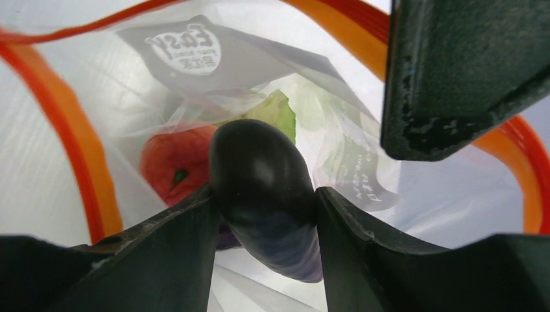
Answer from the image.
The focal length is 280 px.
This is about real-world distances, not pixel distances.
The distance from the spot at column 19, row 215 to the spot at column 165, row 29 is 0.181 metres.
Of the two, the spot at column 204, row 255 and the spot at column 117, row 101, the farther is the spot at column 117, row 101.
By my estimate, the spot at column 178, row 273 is 0.080 metres from the camera.
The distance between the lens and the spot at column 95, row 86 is 0.222 metres.
